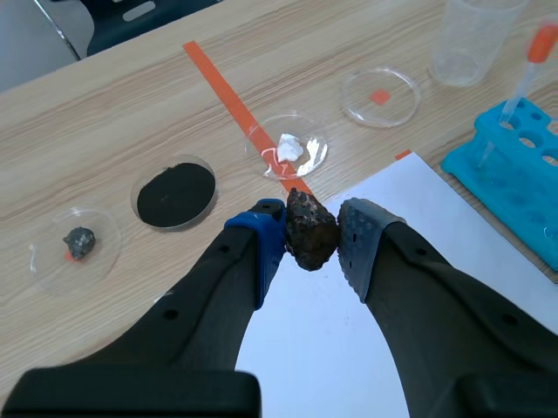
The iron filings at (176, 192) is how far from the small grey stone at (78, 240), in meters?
0.103
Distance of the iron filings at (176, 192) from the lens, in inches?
14.1
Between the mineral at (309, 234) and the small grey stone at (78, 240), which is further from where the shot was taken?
small grey stone
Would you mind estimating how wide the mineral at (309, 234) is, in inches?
0.9
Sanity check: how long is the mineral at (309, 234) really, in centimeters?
3.2
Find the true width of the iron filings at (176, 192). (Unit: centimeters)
8.4
